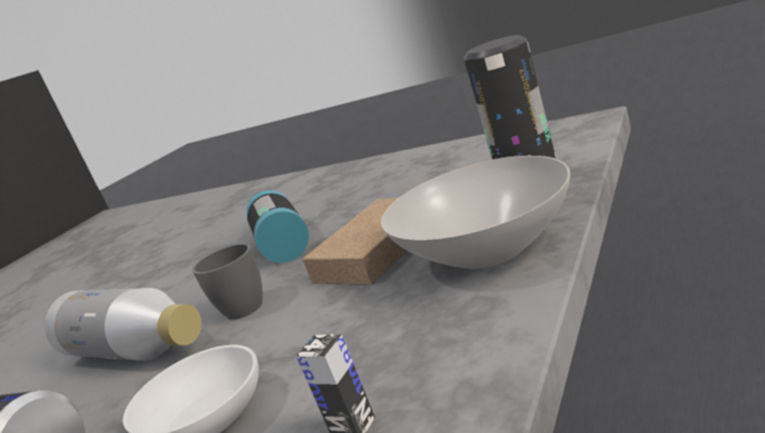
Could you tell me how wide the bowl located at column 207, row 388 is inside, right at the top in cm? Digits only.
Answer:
8
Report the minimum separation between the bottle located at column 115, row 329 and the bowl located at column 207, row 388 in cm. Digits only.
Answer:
4
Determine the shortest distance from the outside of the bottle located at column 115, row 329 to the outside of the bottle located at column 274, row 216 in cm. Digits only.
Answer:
10
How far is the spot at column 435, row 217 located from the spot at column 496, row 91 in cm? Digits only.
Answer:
11
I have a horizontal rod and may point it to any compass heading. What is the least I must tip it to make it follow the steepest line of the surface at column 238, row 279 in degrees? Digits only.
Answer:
86
